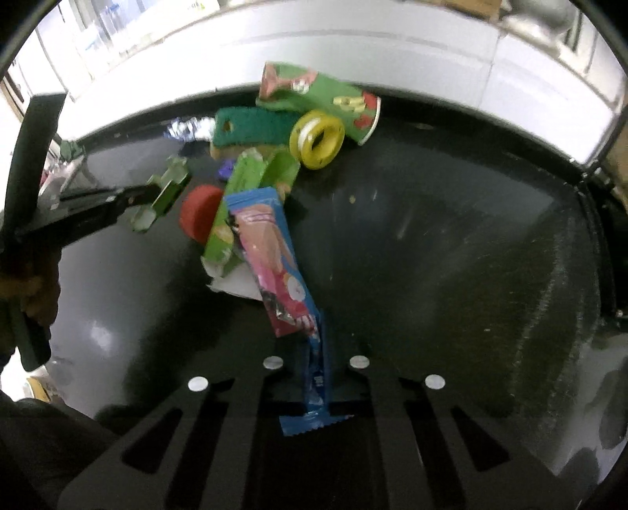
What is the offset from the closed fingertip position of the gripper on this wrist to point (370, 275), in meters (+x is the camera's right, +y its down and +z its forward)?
(0.042, -0.022, 0.058)

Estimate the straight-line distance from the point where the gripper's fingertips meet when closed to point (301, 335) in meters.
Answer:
0.030

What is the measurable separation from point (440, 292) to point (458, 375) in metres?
0.070

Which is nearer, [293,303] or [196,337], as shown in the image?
[293,303]

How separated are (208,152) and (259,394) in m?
0.306

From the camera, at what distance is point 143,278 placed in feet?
0.686

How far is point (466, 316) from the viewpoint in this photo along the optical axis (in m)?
0.163

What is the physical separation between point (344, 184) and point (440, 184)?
0.102 m

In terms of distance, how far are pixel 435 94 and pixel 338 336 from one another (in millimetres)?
300

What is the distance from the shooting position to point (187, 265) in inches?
8.22

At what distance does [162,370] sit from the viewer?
168mm

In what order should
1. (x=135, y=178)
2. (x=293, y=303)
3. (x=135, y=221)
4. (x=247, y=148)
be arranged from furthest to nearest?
(x=135, y=178) → (x=247, y=148) → (x=135, y=221) → (x=293, y=303)

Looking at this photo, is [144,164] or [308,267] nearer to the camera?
[308,267]

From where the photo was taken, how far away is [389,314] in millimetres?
173

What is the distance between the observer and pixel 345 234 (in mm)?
204

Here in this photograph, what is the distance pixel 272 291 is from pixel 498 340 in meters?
0.186

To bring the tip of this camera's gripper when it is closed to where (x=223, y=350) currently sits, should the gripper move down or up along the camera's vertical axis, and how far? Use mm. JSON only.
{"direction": "down", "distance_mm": 39}

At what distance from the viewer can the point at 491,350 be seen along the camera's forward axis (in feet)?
0.485

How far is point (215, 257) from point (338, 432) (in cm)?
16.3

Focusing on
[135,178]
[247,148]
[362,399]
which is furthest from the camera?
[135,178]

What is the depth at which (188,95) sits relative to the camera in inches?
11.95

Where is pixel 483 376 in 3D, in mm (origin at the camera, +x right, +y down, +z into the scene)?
(135, 96, 141)

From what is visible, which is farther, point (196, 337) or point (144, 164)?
point (144, 164)

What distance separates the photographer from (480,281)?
17.3 cm

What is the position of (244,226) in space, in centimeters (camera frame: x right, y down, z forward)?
(-3.8, -1.6, 12.2)

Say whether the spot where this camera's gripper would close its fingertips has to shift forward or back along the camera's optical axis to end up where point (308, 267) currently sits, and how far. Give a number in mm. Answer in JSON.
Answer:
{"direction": "forward", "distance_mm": 66}

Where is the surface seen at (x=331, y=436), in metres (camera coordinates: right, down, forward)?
(0.011, 0.130, 0.139)
